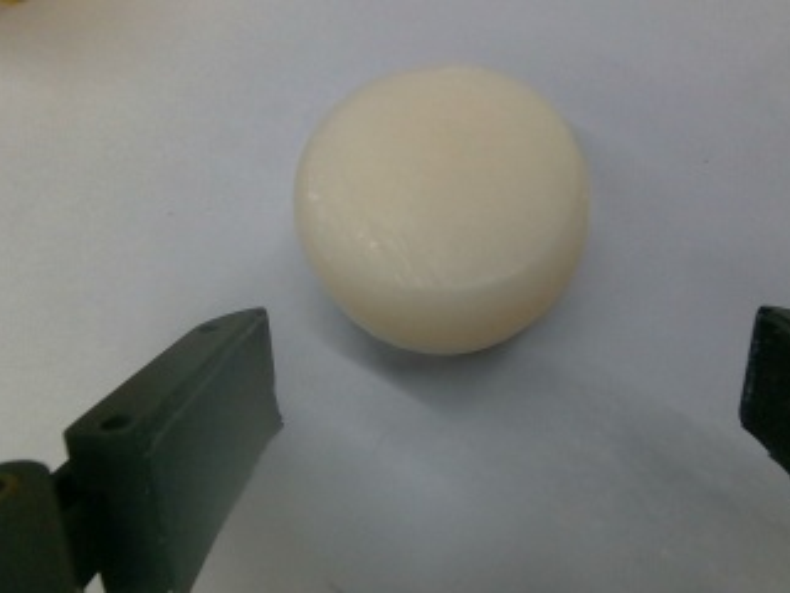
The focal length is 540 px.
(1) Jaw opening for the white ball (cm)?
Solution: Around 6.4 cm, I'd say.
